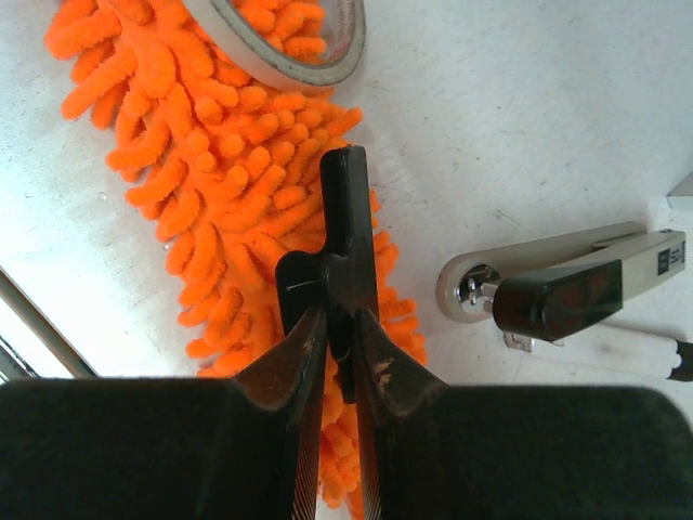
Of the point at column 335, row 469 and the point at column 107, row 98, nearest the camera position is the point at column 107, row 98.
The point at column 501, row 54 has a depth from the camera of 226 mm.
From the viewpoint of this photo, the point at column 264, row 26 is 144 mm away.
